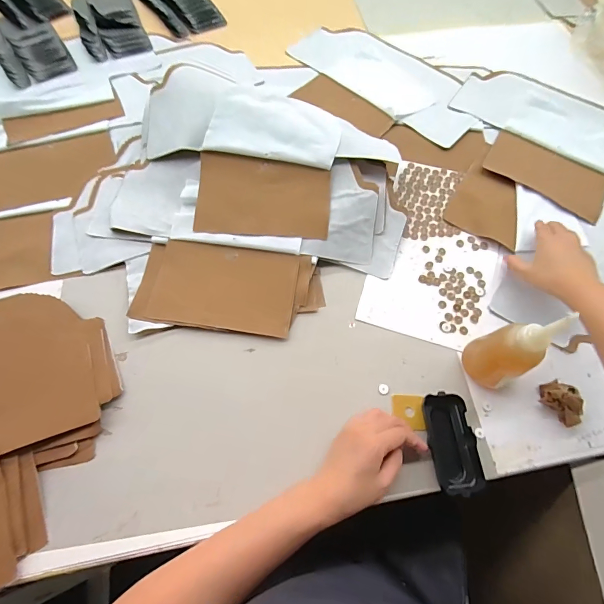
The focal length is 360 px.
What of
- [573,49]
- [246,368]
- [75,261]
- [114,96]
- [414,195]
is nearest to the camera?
[246,368]

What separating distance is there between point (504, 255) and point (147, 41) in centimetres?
83.4

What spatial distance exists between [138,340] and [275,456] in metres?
0.243

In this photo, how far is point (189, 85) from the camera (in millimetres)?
554

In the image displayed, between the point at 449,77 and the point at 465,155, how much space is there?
0.209 meters

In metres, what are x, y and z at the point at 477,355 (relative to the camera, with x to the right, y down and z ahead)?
(0.218, 0.067, 0.442)

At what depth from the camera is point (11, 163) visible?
62.1 cm

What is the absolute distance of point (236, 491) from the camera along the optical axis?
1.394ft

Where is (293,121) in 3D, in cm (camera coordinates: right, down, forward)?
(-1.3, -27.8, 54.8)

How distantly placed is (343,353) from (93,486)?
1.117 feet

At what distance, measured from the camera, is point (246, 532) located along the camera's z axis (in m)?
0.365

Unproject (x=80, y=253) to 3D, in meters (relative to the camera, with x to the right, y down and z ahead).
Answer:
(-0.339, -0.074, 0.545)

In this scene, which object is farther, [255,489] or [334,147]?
[334,147]

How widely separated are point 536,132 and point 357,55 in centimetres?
37.7

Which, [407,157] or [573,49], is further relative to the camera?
[573,49]

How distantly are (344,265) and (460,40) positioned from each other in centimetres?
63.1

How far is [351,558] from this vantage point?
474 mm

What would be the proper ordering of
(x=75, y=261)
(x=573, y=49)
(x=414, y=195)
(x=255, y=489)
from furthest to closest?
1. (x=573, y=49)
2. (x=414, y=195)
3. (x=75, y=261)
4. (x=255, y=489)

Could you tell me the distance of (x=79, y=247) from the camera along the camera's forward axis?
54.6cm

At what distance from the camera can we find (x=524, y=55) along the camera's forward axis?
0.747 meters

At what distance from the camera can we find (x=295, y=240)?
21.01 inches

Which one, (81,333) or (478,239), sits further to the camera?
(478,239)

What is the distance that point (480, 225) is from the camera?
22.30 inches
